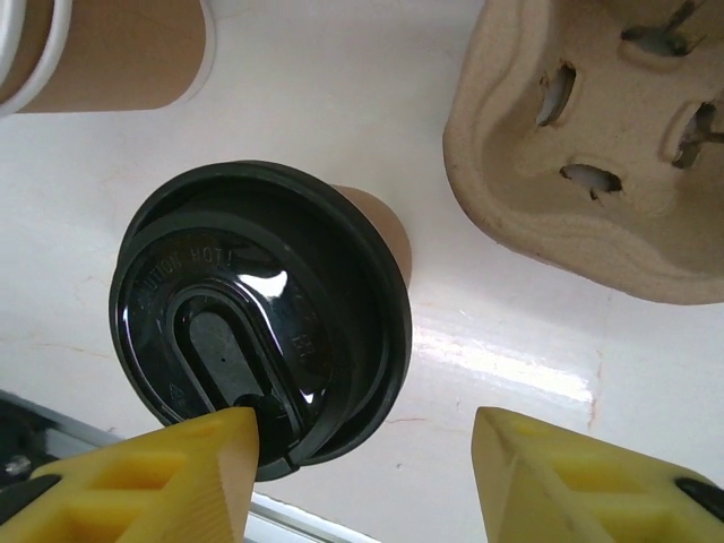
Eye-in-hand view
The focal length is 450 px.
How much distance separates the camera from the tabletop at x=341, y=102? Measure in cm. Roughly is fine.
20 centimeters.
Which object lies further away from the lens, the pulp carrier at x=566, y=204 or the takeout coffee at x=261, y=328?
The pulp carrier.
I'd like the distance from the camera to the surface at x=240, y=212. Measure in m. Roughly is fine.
0.11 meters.
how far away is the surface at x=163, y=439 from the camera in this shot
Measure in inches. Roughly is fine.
3 inches.
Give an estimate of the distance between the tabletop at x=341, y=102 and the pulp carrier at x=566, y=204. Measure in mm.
107 millimeters.
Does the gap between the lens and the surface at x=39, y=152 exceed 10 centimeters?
Yes.
